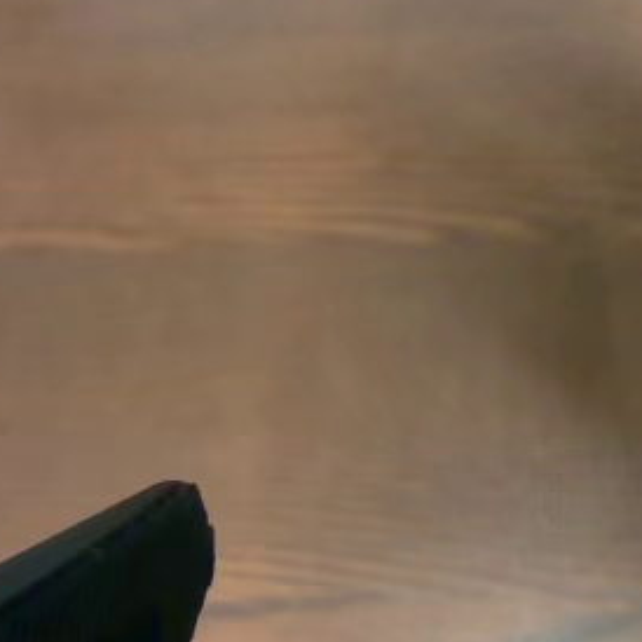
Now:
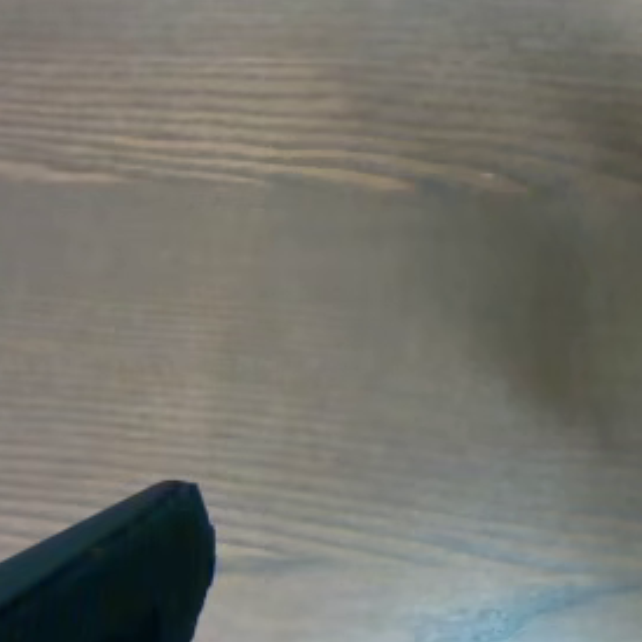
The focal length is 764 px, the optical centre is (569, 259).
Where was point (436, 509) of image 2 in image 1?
[478, 543]
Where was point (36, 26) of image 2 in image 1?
[88, 104]
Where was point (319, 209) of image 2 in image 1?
[355, 262]
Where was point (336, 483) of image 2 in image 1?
[382, 522]
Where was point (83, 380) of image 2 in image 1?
[143, 433]
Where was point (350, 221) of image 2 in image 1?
[384, 272]
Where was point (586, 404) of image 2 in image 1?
[615, 436]
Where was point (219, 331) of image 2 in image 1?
[267, 382]
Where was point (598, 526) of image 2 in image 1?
[632, 553]
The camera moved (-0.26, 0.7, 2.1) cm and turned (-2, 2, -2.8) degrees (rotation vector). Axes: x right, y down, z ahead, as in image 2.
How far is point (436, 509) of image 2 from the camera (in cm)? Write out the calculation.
In image 1: (478, 543)
Lens distortion: small
Without the rotation = (478, 543) rotated by (2, -2, 2.8) degrees = (439, 509)
Shift in x = 439 - 436 = 3 px, too small to triangulate
Estimated depth ≈ 34.3 cm
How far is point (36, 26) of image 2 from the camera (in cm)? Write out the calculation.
In image 1: (88, 104)
Lens distortion: too large to triangulate
Estimated depth ≈ 44.6 cm
